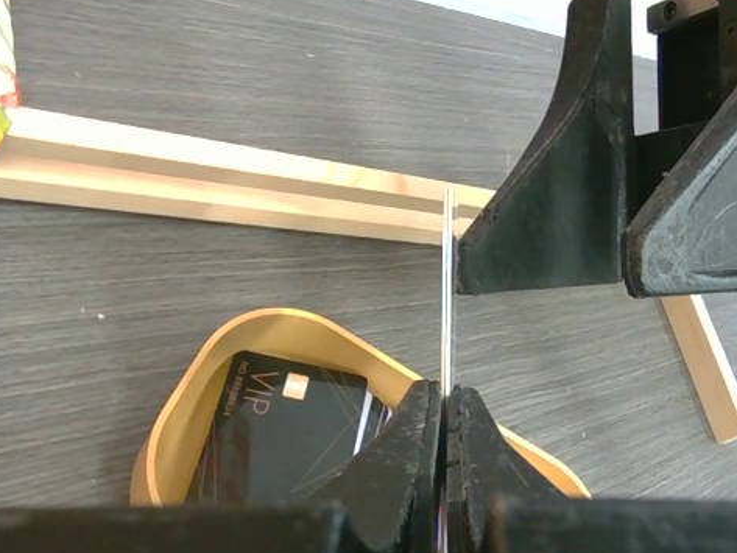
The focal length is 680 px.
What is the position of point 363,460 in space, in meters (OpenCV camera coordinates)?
(0.000, 0.027, 0.099)

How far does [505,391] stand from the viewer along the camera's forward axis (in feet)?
1.144

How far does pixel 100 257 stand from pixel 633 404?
300mm

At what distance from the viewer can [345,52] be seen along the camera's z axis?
42.8 centimetres

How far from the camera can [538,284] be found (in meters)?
0.199

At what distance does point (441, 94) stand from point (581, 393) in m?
0.217

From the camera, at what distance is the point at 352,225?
34.0 cm

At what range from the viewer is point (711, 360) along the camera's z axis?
42.0 cm

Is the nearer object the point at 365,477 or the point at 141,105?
the point at 365,477

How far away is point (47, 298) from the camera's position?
0.882 ft

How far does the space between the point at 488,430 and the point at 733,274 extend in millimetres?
65

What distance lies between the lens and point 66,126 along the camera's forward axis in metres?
0.256

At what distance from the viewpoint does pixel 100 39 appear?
34.4 cm

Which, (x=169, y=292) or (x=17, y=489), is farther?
(x=169, y=292)

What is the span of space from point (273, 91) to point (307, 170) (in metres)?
0.101

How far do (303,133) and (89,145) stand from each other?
139 mm

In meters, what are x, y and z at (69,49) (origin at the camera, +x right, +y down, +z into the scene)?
(-0.135, -0.104, 0.333)

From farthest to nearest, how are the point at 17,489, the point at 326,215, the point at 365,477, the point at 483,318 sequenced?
the point at 483,318 > the point at 326,215 > the point at 17,489 > the point at 365,477

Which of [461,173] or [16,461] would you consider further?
[461,173]

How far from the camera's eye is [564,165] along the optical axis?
20.2cm

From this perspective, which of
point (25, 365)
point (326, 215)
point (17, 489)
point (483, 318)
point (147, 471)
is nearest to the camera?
point (147, 471)

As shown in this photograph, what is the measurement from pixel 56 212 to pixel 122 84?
0.081 m

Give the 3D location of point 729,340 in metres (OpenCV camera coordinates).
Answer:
(0.274, 0.048, 0.478)
